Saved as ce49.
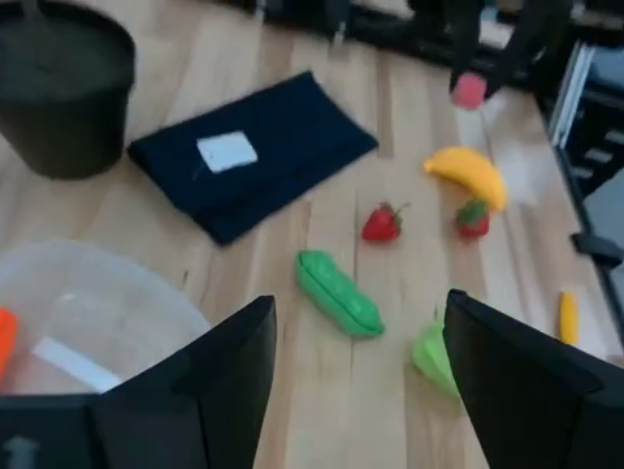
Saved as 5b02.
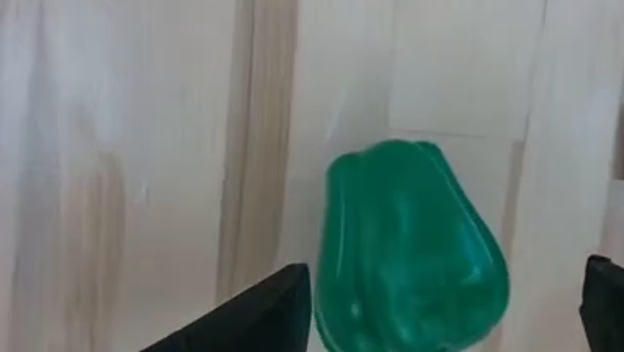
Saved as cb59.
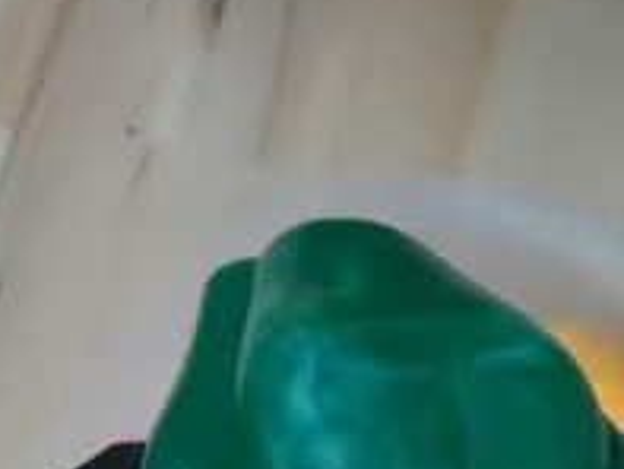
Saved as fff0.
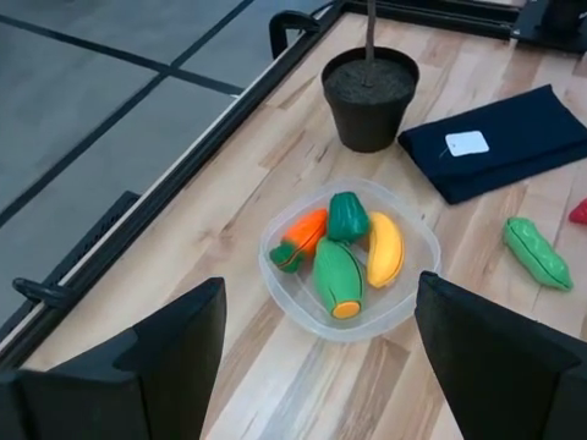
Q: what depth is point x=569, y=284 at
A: 40.7 cm
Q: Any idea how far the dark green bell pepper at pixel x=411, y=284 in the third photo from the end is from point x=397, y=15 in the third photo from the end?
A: 7.7 cm
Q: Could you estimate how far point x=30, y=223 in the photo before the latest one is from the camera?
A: 29.1 cm
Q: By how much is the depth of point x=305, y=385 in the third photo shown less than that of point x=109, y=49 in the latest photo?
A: 234.0 cm
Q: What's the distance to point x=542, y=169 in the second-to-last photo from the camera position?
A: 24.8 cm
